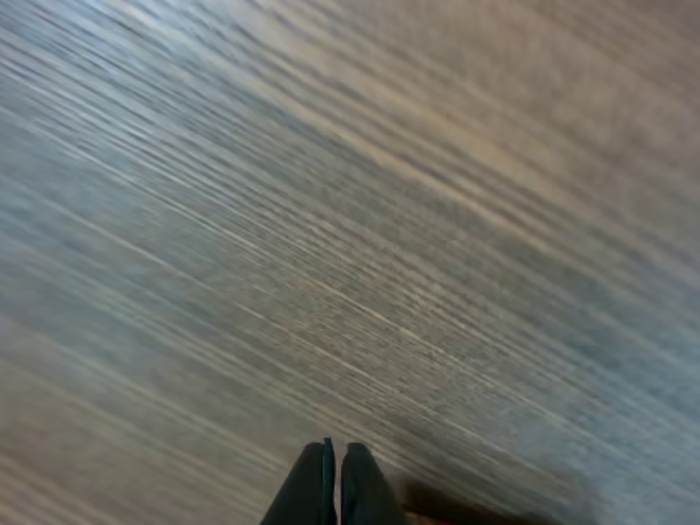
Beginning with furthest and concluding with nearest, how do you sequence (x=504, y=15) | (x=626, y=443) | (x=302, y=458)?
(x=626, y=443) → (x=504, y=15) → (x=302, y=458)

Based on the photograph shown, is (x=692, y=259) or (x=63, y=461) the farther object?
(x=63, y=461)

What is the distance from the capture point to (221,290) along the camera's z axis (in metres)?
0.134

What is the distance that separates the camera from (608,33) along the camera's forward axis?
0.115m

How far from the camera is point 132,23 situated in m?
0.120

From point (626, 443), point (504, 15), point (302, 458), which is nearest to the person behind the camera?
point (302, 458)

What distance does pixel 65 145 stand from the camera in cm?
12.7

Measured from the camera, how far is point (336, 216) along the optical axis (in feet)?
0.418

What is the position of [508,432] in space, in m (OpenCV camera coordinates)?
(0.041, 0.044, 0.138)

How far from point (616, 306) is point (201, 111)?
4.27 inches

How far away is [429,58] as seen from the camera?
11.8cm

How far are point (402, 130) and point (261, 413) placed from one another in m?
0.081

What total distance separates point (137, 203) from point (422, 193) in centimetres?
6.9

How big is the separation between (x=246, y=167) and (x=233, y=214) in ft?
0.039

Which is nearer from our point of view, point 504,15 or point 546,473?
point 504,15

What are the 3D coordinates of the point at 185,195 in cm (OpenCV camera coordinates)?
(-4.0, -1.6, 12.8)

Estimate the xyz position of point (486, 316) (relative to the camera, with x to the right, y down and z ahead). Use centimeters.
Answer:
(3.3, 1.3, 13.1)

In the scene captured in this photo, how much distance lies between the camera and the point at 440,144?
0.401ft

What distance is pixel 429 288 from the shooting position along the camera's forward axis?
13.0 centimetres

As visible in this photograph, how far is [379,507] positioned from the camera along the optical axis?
0.067 metres

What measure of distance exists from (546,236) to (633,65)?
0.040m

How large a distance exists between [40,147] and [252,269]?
0.059 metres
